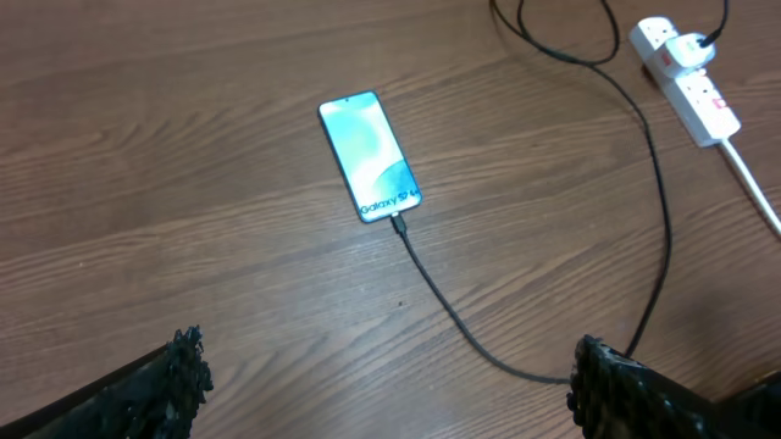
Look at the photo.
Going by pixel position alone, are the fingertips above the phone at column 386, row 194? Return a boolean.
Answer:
False
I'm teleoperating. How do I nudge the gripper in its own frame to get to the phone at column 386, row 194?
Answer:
6 mm to the left, then 99 mm down, then 345 mm forward
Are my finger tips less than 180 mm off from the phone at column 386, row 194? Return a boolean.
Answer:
False
